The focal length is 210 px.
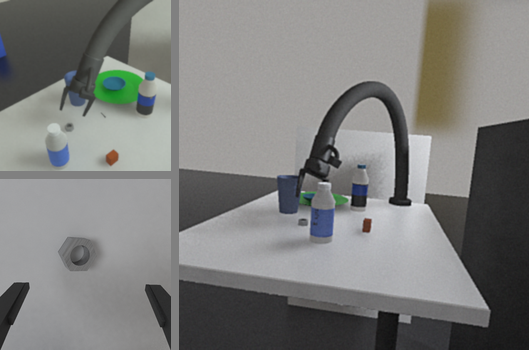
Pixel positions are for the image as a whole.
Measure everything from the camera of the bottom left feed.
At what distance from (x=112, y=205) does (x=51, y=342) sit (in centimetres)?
13.5

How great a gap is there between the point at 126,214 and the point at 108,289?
72mm

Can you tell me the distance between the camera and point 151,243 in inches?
8.00

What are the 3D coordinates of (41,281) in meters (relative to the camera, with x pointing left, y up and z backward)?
(0.036, -0.014, -0.171)

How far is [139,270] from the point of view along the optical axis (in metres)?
0.206

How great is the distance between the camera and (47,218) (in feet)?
0.525

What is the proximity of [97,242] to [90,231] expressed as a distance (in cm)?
1.2

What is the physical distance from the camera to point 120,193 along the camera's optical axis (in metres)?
0.178

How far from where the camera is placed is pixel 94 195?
0.169m

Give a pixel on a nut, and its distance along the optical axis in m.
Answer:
(86, 257), 0.172 m

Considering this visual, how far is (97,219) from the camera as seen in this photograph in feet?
0.576

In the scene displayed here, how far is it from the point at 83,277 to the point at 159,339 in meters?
0.132

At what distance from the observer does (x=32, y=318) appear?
17.6cm

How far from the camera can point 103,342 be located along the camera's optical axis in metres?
0.212

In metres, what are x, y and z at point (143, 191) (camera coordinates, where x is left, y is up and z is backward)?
(-0.053, 0.066, -0.186)
